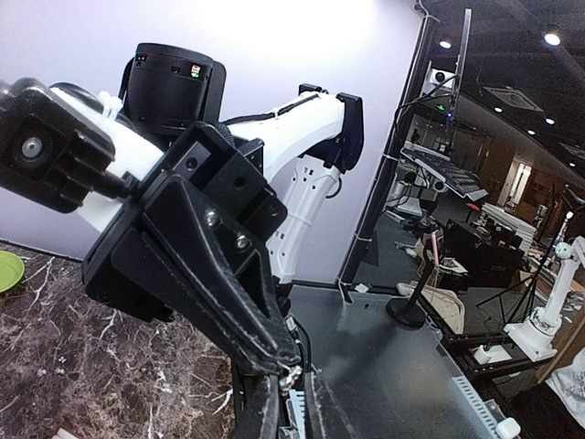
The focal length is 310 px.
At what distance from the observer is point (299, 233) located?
458mm

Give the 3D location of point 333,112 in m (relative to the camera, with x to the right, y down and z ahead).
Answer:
(0.062, -0.139, 0.383)

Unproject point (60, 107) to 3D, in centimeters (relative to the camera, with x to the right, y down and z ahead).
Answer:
(-7.2, -3.6, 7.8)

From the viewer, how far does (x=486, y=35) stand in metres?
2.908

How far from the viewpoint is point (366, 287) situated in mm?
832

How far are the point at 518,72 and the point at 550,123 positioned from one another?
135.5cm

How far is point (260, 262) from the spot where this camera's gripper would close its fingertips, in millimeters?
63

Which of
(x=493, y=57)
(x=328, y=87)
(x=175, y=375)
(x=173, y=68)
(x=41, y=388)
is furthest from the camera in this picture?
(x=493, y=57)

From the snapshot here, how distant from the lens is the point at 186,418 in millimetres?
354

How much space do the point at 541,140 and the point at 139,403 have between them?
243.25 inches

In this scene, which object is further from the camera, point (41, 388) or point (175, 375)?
point (175, 375)

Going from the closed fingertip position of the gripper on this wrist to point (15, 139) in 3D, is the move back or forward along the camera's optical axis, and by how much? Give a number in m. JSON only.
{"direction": "back", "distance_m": 0.021}

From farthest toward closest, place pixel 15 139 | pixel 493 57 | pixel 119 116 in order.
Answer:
1. pixel 493 57
2. pixel 119 116
3. pixel 15 139

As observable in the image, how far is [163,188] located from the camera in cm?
12.1

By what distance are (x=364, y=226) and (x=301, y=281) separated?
0.210 m

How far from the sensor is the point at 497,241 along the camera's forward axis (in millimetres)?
3009

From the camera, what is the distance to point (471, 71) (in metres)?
3.908

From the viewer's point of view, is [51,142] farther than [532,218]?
No

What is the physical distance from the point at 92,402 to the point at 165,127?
0.380 m

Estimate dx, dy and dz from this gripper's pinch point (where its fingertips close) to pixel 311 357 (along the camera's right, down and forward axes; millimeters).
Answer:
(46, 195, 442)

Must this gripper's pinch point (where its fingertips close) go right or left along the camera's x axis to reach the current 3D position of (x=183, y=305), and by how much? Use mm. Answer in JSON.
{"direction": "left", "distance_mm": 37}

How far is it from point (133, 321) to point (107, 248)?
443mm

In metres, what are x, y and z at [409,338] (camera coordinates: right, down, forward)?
(0.287, 0.273, 0.652)

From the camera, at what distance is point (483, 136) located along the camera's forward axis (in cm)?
426.2

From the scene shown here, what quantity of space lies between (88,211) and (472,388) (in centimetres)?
72.2

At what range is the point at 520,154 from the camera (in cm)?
418.6
